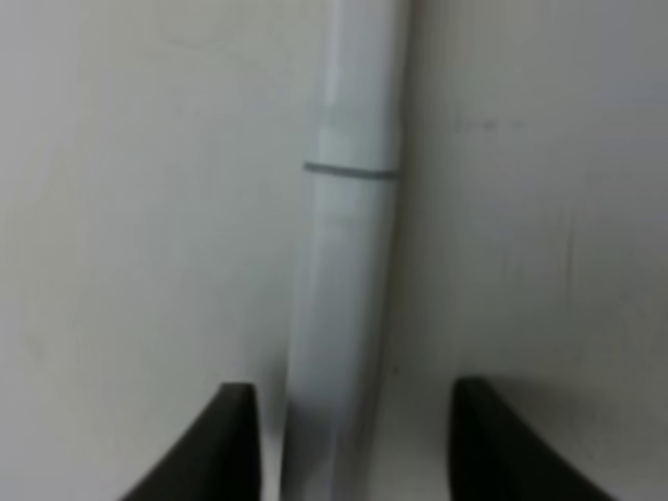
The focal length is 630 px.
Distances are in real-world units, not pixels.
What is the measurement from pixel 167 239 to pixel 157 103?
0.025 meters

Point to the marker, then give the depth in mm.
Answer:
(350, 262), 107 mm

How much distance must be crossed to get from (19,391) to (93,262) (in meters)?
0.035

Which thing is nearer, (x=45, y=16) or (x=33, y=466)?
(x=45, y=16)

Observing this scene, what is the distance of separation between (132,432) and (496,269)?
0.269ft

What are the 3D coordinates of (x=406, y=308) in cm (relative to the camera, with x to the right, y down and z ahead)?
(1.3, 1.1, 12.0)

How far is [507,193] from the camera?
0.365 ft

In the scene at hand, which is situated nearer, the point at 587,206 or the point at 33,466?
the point at 587,206

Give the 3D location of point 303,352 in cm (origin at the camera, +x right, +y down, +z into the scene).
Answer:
(-0.6, 1.8, 11.1)

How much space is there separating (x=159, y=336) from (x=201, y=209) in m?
0.028

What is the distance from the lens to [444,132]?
10.9cm

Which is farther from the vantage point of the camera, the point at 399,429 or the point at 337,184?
the point at 399,429

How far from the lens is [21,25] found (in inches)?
4.37

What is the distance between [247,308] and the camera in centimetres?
12.2

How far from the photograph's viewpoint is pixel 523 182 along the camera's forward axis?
0.110m

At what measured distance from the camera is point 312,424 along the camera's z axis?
0.369ft

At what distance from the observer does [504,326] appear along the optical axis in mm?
118

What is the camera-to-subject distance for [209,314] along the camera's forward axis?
4.87 inches
